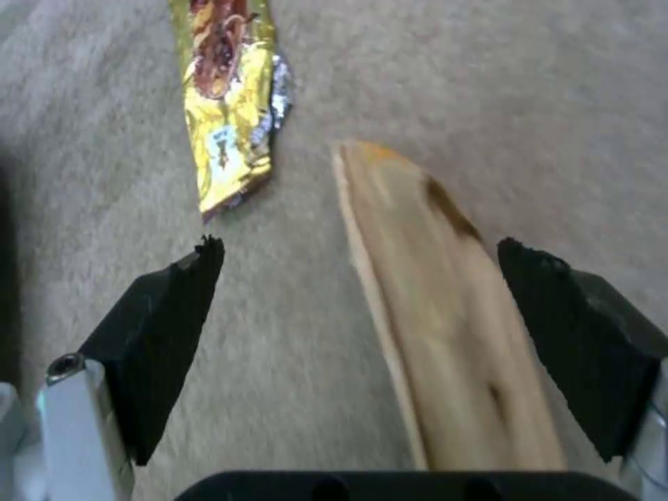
* **nearer item, the surface at [631, 201] vs the surface at [291, 171]:** surface at [631, 201]
* **the surface at [269, 72] camera depth (cm):** 23.1
* **camera-to-surface at [229, 455] distance (cm):** 20.7
* **the surface at [291, 171]–the surface at [269, 72] distance (cm):** 5.7
* **closest between the surface at [406, 80] and the surface at [289, 58]:** surface at [406, 80]
* **the surface at [65, 152] camera distance (cm):** 30.5
